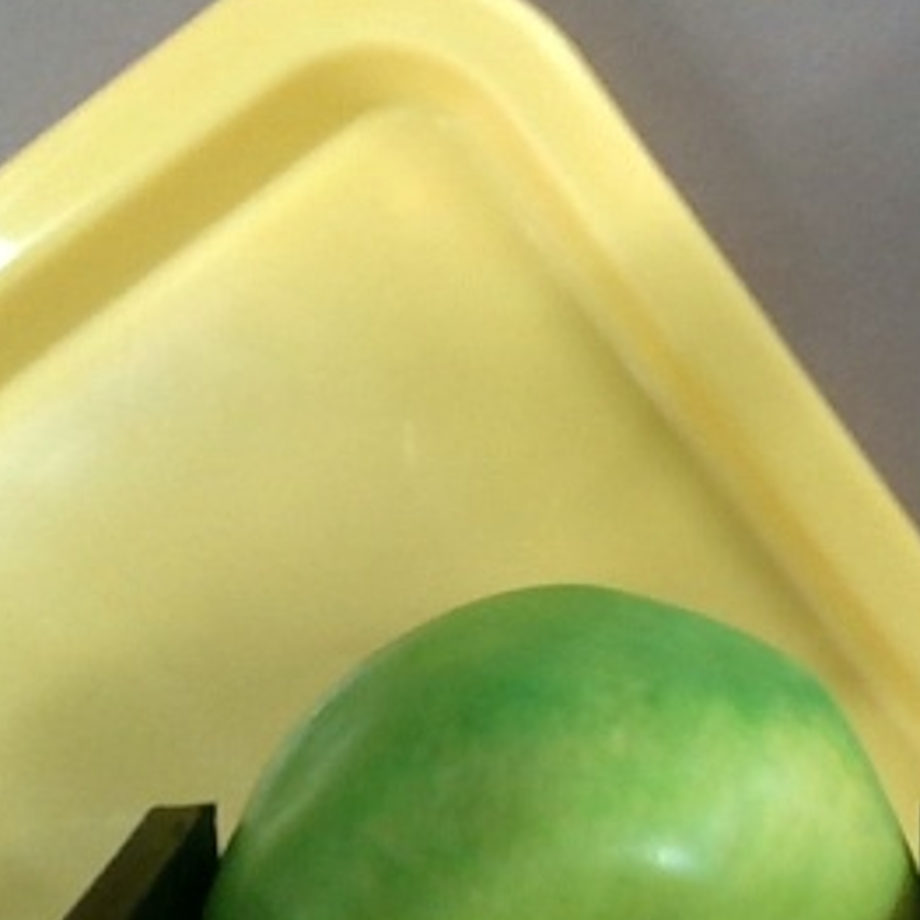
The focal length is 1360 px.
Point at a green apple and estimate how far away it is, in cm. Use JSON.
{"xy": [568, 904], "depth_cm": 12.6}
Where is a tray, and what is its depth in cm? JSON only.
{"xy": [344, 334], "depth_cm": 23.2}
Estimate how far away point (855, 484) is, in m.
0.214
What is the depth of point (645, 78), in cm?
22.8
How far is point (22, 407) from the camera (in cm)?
23.3
